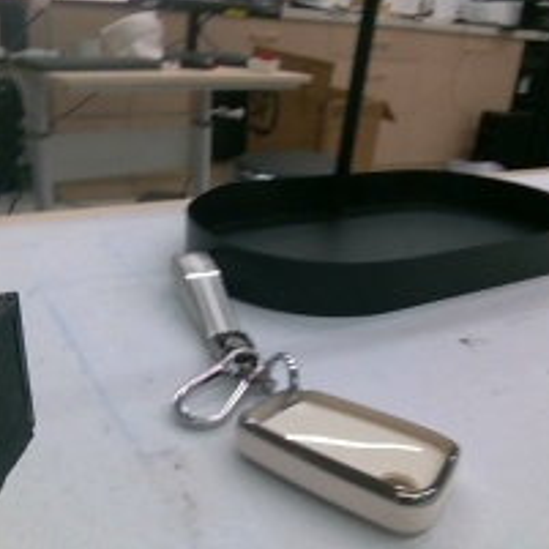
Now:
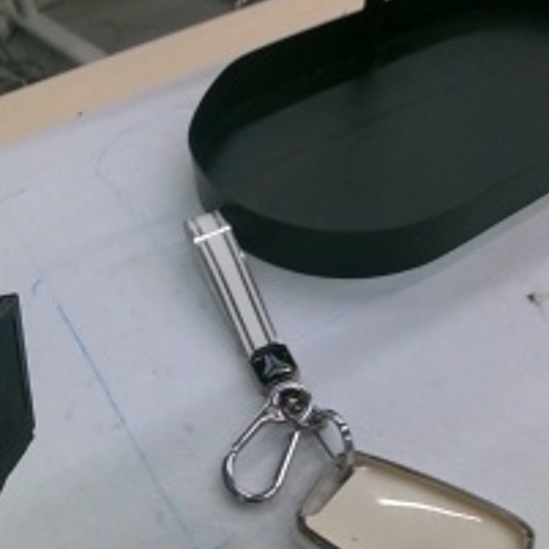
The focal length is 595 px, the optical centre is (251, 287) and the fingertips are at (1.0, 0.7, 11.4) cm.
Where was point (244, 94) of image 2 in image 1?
[236, 214]
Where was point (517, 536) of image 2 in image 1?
[443, 453]
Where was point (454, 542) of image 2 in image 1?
[388, 449]
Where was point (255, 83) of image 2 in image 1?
[245, 211]
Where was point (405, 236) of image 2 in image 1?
[364, 277]
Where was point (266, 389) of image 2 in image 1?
[224, 355]
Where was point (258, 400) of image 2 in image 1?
[215, 368]
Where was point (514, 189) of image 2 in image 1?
[448, 268]
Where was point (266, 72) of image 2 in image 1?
[254, 204]
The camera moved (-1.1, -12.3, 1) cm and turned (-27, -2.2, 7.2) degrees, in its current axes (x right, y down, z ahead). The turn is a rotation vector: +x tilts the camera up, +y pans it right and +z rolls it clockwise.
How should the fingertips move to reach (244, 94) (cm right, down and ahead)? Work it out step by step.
Match in image 1: (236, 214)
Lens distortion: small
Corrected for the turn = (236, 214) rotated by (27, 2.2, -7.2) degrees = (228, -112)
Parallax in y = -112 - 94 = -206 px
Pixels from centre = -112 - 287 = -399 px
Depth = (focal length * move down - pixels from centre * move ahead) / parallax = (595 * (-12.3) - (-399) * 1) / (-206) = (-7318.5 - (-399)) / (-206) = -6919.5 / (-206) = 33.6 cm
Right of the camera = (x - centre x) * depth / focal length = (244 - 251) * 33.6 / 595 = -0.4 cm
Down from the camera = (y - centre y) * depth / focal length = (94 - 287) * 33.6 / 595 = -10.9 cm
From the fingertips = (right, down, depth) - fingertips = (-0.4, -10.9, 33.6) - (1.0, 0.7, 11.4) = (-1.4, -11.6, 22.2) cm
Would closing now pinch that exact spot? no
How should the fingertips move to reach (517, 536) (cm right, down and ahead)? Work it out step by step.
Match in image 1: (443, 453)
Lens distortion: small
Corrected for the turn = (443, 453) rotated by (27, 2.2, -7.2) degrees = (469, 141)
Parallax in y = 141 - 536 = -395 px
Pixels from centre = 141 - 287 = -146 px
Depth = (focal length * move down - pixels from centre * move ahead) / parallax = (595 * (-12.3) - (-146) * 1) / (-395) = (-7318.5 - (-146)) / (-395) = -7172.5 / (-395) = 18.2 cm
Right of the camera = (x - centre x) * depth / focal length = (517 - 251) * 18.2 / 595 = 8.1 cm
Down from the camera = (y - centre y) * depth / focal length = (536 - 287) * 18.2 / 595 = 7.6 cm
From the fingertips = (right, down, depth) - fingertips = (8.1, 7.6, 18.2) - (1.0, 0.7, 11.4) = (7.1, 6.9, 6.8) cm
Would closing now pinch that exact spot? no
